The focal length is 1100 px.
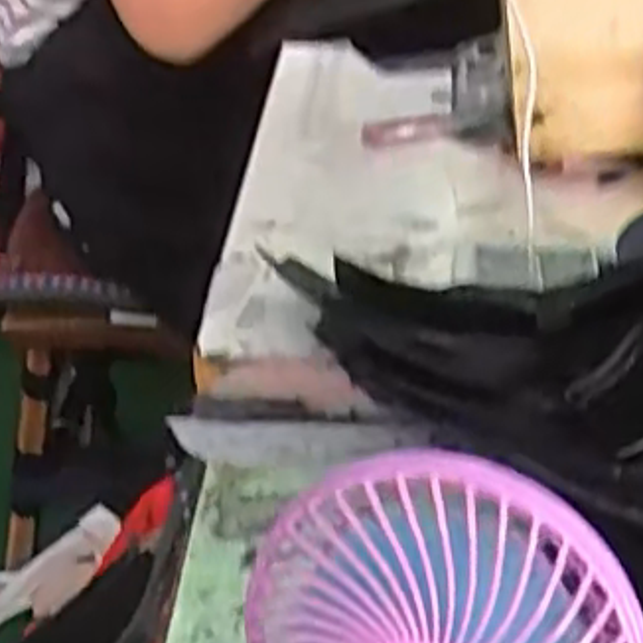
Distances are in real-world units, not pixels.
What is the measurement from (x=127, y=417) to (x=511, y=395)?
1.201 metres

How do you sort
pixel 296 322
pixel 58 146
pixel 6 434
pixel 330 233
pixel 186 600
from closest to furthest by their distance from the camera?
1. pixel 186 600
2. pixel 296 322
3. pixel 330 233
4. pixel 58 146
5. pixel 6 434

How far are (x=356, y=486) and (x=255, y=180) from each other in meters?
0.417

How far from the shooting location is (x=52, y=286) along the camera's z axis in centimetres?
111.9

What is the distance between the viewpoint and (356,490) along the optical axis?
1.154 feet

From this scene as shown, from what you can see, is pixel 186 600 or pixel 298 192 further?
pixel 298 192

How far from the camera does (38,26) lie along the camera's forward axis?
0.984 metres

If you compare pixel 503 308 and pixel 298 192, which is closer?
pixel 503 308

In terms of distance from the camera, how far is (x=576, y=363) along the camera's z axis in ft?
1.476

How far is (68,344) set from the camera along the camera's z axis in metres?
1.139

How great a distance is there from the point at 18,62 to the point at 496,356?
674mm

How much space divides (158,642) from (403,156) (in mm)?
394

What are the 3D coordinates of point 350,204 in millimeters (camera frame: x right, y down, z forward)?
(19, -72, 701)

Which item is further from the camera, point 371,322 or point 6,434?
point 6,434

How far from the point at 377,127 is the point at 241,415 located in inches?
10.40

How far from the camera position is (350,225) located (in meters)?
0.668

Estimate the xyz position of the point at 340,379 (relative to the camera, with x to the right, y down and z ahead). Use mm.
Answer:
(10, 29, 546)

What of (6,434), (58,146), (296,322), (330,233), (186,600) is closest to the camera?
(186,600)

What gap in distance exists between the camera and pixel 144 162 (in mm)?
1060

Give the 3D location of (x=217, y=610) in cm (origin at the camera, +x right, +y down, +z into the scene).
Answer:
(-4.3, 12.1, 45.5)

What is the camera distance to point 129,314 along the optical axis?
43.94 inches

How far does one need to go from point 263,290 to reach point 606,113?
0.822ft

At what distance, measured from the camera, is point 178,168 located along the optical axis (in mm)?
1054
